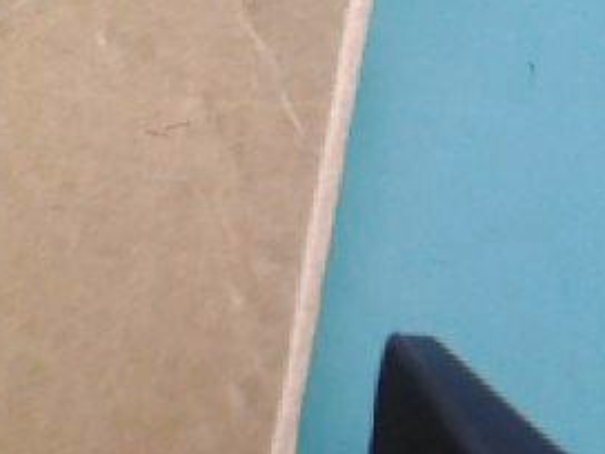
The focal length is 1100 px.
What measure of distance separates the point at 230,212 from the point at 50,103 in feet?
0.17

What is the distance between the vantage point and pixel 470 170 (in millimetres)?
331

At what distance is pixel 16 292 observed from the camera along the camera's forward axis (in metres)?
0.23

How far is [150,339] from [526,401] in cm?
13.7

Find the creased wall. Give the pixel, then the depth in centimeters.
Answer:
(152,196), 22.6 centimeters

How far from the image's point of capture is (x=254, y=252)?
0.22m

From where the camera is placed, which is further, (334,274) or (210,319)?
(334,274)

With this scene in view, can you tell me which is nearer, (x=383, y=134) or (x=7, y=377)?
(x=7, y=377)

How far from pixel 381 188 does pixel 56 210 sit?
12.4 centimetres

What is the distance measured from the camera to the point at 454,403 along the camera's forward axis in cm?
10.6

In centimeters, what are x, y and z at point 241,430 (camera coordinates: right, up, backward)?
(-1.1, -3.7, -20.5)

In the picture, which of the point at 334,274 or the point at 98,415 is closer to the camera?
the point at 98,415

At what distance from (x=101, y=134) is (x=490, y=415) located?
5.79 inches

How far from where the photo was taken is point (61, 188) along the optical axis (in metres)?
0.23

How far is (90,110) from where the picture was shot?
0.778ft

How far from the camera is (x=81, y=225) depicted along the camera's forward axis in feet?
0.75

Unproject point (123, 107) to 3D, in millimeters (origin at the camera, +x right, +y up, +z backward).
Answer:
(-39, 26, -235)

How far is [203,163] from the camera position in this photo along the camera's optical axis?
0.23 metres
